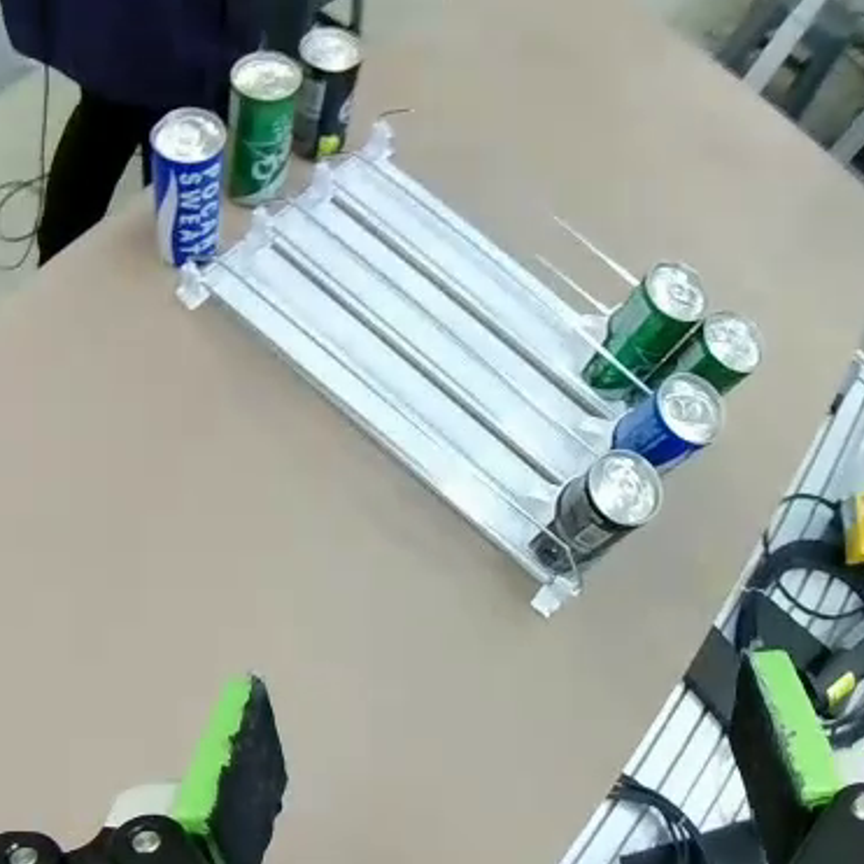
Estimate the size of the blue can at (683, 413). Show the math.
Physical size ≈ 6.8 cm
Opposite edges: (639, 453), (712, 389)
Size in the image = √((712 - 639)² + (453 - 389)²) = 97 px
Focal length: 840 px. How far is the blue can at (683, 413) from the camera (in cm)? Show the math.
Depth = focal length · physical size / size in the image = 840 · 6.8 / 97 = 58.9 cm
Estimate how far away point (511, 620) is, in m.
0.609
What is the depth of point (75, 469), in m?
0.567
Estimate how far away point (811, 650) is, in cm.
81.4
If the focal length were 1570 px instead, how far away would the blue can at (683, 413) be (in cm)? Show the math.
Depth = focal length · physical size / size in the image = 1570 · 6.8 / 97 = 110.1 cm
